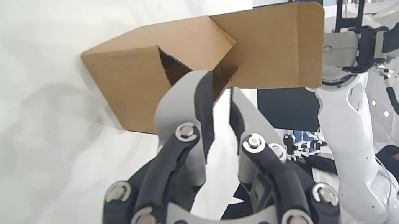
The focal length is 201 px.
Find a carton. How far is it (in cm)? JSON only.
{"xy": [136, 76], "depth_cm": 15.0}
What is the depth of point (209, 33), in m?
0.171
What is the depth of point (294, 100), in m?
1.155
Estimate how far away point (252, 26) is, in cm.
17.5
